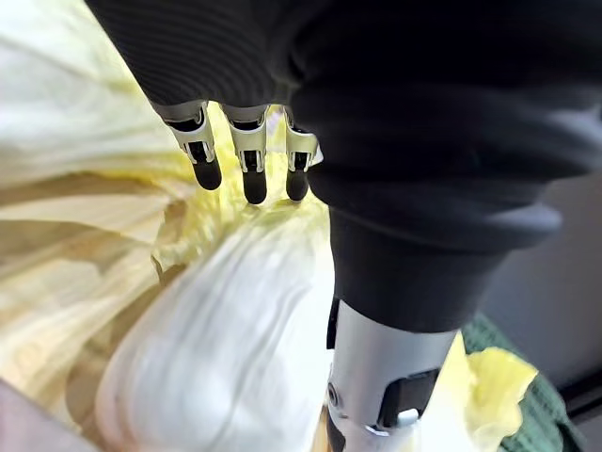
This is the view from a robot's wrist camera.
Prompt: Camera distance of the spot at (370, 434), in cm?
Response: 7.9

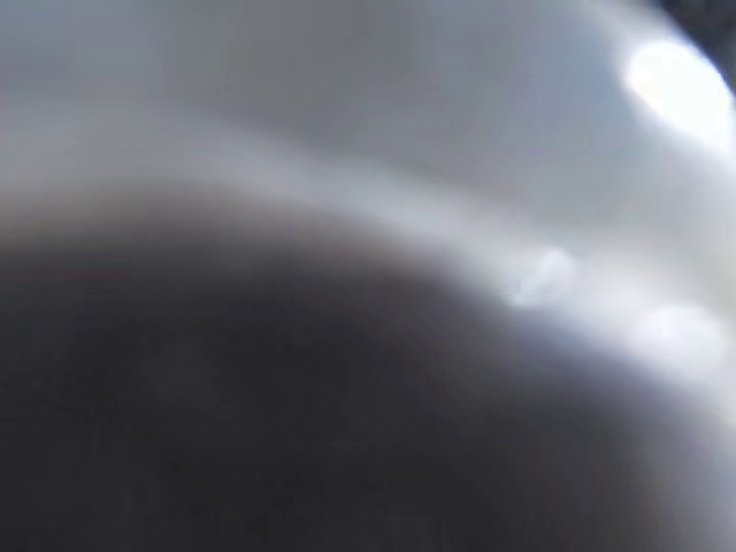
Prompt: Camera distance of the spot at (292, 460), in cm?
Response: 6.4

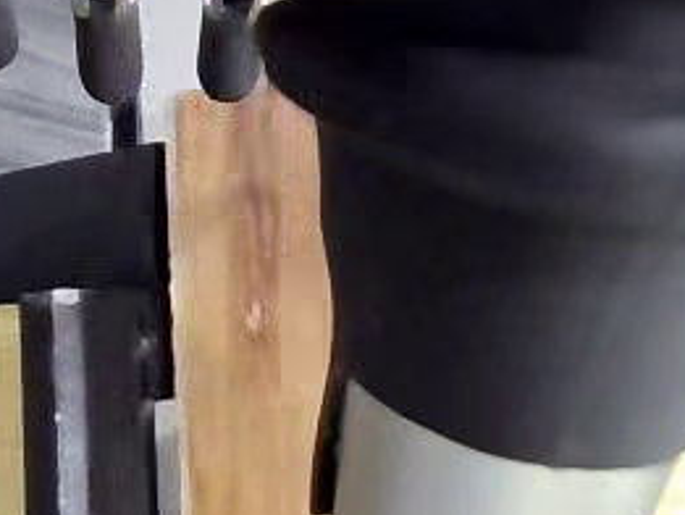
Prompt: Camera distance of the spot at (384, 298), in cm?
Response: 6.9

